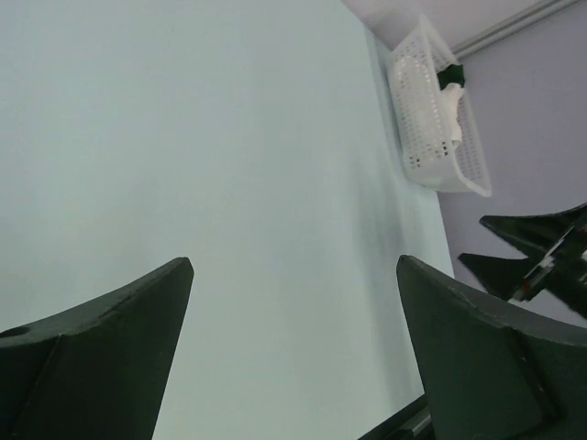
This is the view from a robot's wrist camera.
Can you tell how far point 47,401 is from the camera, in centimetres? Approx. 6 centimetres
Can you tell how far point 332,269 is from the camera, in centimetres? Approx. 42 centimetres
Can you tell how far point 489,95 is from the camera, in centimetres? Approx. 86 centimetres
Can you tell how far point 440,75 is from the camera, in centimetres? Approx. 88 centimetres
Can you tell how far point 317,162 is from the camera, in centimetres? Approx. 45 centimetres
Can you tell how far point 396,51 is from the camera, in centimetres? Approx. 74 centimetres
